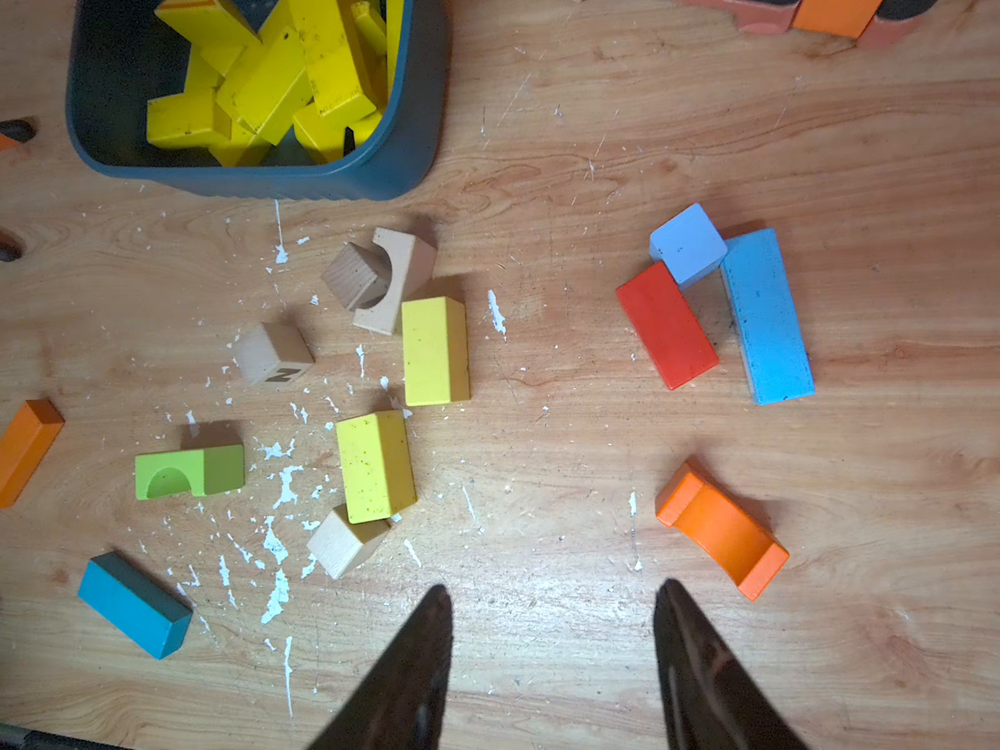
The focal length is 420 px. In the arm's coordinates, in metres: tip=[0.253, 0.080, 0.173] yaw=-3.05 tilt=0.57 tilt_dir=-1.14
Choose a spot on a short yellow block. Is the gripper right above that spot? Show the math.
Short yellow block: at (434, 319)
Going straight down, the gripper lands at: (617, 478)
Offset right in the image: about -0.105 m
Offset up in the image: about 0.088 m
Image right, in the arm's axes = (cos(yaw), sin(yaw)) = (cos(-3.05), sin(-3.05)) = (-0.996, -0.091)
Image up, in the arm's axes = (-sin(yaw), cos(yaw)) = (0.091, -0.996)
Move = offset right * image right + offset up * image up = -0.105 * (-0.996, -0.091) + 0.088 * (0.091, -0.996) = (0.113, -0.078) m
New position = tip + move = (0.253, 0.080) + (0.113, -0.078) = (0.366, 0.002) m
Length of the move = sqrt(0.113^2 + (-0.078)^2) = 0.137 m
Lined up (within 0.02 m)? 0.137 >= 0.02, so no
